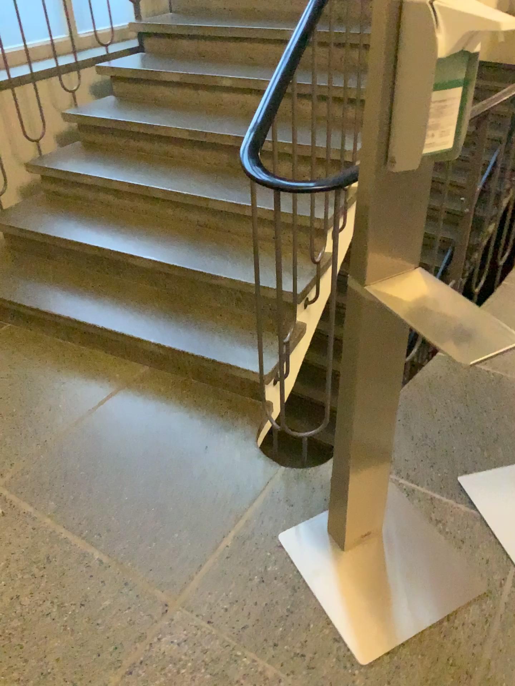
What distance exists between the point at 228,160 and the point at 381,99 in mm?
1860

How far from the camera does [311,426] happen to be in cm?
192

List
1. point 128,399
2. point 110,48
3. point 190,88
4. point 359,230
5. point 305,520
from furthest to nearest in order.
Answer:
point 110,48 > point 190,88 > point 128,399 > point 305,520 > point 359,230

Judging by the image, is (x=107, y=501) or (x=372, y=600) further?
(x=107, y=501)

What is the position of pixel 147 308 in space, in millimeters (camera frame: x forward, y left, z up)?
(2285, 437, 110)

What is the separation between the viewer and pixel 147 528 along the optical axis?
162 cm

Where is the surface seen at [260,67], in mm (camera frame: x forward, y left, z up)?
(2799, -19, 1323)

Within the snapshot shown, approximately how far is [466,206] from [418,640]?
139 cm

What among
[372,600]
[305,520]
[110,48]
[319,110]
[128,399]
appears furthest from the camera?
[110,48]

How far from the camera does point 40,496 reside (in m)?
1.73

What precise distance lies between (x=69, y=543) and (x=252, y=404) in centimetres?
77

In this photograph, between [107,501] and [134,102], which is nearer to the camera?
[107,501]

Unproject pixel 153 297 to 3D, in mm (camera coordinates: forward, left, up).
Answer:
(2338, 425, 157)

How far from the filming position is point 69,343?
2363mm

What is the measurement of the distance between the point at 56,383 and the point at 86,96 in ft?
6.54

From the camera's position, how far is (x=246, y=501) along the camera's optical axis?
5.54 ft

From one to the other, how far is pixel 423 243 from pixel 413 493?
0.93m

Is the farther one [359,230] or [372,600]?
[372,600]

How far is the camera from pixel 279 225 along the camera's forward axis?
2352 mm

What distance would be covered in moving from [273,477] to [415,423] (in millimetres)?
528

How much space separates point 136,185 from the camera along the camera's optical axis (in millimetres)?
2580

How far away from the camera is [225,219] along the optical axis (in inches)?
97.1

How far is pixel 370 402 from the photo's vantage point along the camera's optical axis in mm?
1273
